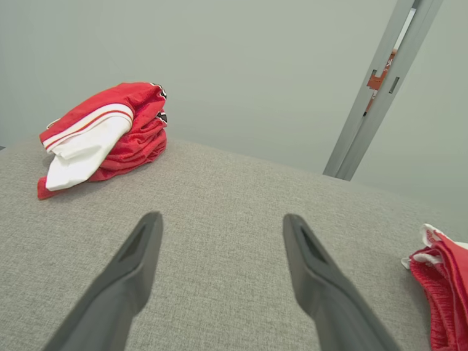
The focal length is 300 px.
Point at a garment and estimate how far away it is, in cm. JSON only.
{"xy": [104, 138], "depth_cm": 30.3}
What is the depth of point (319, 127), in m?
0.711
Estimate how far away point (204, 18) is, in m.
0.632
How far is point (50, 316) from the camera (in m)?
0.194
